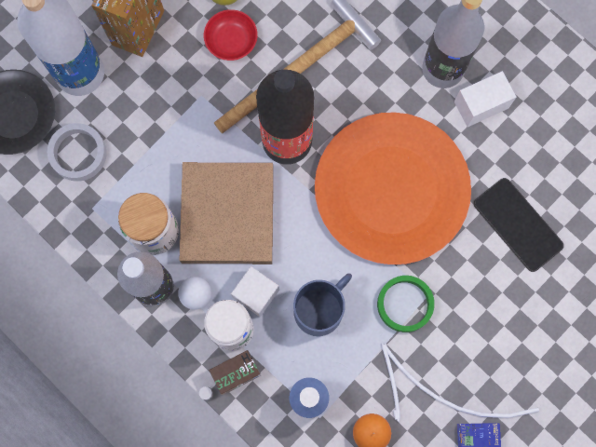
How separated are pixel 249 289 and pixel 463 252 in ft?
1.229

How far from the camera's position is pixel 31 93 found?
5.532 feet

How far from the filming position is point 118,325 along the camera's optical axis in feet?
7.780

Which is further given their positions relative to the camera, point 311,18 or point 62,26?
point 311,18

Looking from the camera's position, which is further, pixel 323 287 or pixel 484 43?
pixel 484 43

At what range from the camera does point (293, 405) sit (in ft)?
4.877

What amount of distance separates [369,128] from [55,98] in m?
0.558

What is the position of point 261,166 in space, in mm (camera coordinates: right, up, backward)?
(-63, 98, -1628)

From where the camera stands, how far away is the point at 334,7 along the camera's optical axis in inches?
67.12

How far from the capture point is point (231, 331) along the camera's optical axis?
4.794 ft

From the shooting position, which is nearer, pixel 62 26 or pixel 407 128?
pixel 62 26

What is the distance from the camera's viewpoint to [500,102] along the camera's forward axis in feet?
5.323

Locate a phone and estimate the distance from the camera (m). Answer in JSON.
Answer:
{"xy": [519, 224], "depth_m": 1.636}

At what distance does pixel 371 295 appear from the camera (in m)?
1.620

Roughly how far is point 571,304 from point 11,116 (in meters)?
1.023

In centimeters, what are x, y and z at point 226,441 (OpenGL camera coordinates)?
(-17.3, -53.0, -231.5)

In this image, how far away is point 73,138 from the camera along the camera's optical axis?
1676 millimetres

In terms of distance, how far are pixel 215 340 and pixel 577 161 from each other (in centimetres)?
70.7
